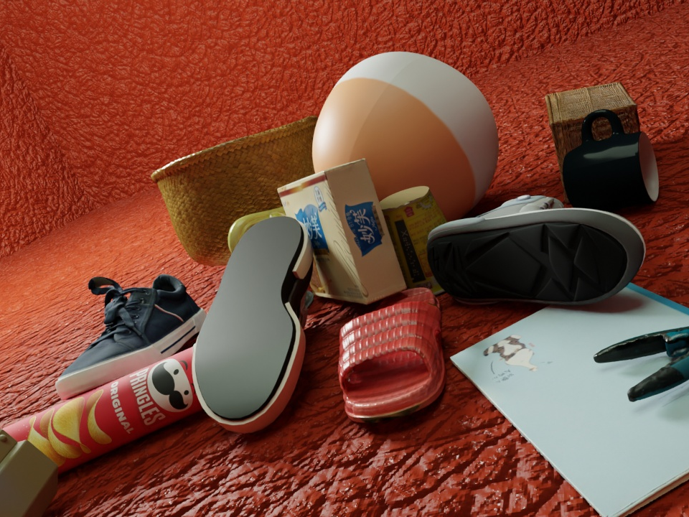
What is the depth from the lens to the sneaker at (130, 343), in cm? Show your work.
Edges: (56, 380), (205, 316)
Actual size across the view ≈ 20.3 cm
Apparent size = sqrt((205 - 56)^2 + (380 - 316)^2) = 162 px
Focal length ≈ 660 px
Depth = focal length * actual size / apparent size = 660 * 20.3 / 162 = 82.7 cm
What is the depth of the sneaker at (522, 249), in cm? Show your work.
Edges: (427, 249), (644, 249)
Actual size across the view ≈ 22.1 cm
Apparent size = 644 - 427 = 217 px
Depth = focal length * actual size / apparent size = 660 * 22.1 / 217 = 67.2 cm
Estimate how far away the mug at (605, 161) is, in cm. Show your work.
Edges: (610, 110), (610, 211)
Actual size across the view ≈ 12.3 cm
Apparent size = 211 - 110 = 101 px
Depth = focal length * actual size / apparent size = 660 * 12.3 / 101 = 80.4 cm
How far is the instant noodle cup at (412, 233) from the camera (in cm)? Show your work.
Edges: (405, 189), (439, 293)
Actual size across the view ≈ 13.1 cm
Apparent size = sqrt((439 - 405)^2 + (293 - 189)^2) = 109 px
Depth = focal length * actual size / apparent size = 660 * 13.1 / 109 = 79.3 cm
